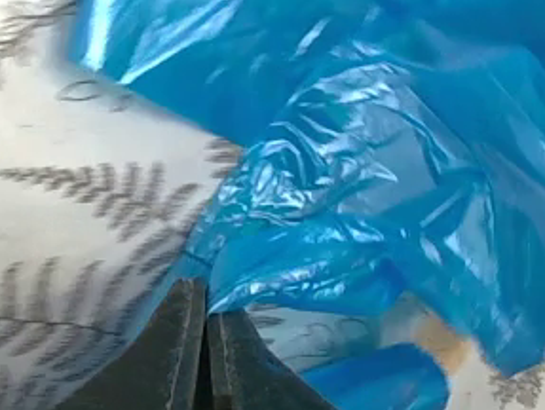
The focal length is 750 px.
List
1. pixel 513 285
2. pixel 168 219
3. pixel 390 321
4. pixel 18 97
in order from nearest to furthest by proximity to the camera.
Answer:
pixel 18 97, pixel 168 219, pixel 513 285, pixel 390 321

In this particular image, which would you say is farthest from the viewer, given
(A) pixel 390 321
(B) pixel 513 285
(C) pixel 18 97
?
(A) pixel 390 321

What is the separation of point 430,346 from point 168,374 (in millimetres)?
155

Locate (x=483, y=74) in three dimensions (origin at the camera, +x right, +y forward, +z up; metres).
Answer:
(0.051, 0.186, 0.032)

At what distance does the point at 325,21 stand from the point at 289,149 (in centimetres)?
3.1

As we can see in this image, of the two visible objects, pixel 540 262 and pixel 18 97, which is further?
pixel 540 262

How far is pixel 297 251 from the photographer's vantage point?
6.28 inches

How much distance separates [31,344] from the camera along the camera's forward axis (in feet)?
0.491

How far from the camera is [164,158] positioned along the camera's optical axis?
0.160 m

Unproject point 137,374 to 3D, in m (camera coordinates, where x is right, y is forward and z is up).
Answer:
(-0.017, 0.093, -0.022)

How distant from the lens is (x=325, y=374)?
7.71 inches

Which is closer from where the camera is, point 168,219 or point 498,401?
point 168,219

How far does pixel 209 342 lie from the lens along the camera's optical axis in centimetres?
11.1

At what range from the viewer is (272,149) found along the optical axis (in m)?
0.167

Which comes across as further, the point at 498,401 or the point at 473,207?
the point at 498,401

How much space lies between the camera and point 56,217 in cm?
14.7

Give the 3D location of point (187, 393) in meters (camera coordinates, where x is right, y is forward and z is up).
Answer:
(-0.010, 0.089, -0.023)

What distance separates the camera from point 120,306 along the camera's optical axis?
0.529 ft

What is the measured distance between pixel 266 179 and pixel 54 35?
0.055m

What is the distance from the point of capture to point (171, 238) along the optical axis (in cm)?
16.6

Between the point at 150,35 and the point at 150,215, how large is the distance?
0.039 m

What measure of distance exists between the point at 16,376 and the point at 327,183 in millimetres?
78
